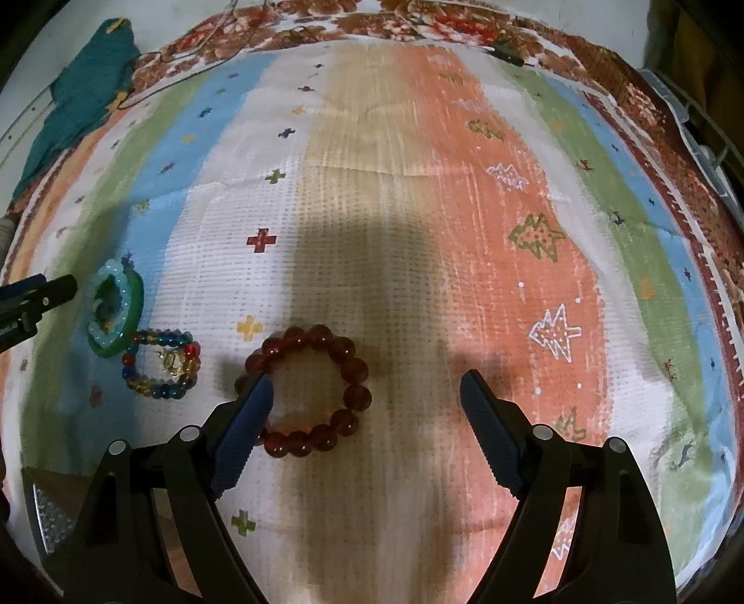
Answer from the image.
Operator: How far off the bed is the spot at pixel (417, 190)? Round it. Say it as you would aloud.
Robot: zero centimetres
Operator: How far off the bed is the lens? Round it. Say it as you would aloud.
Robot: fourteen centimetres
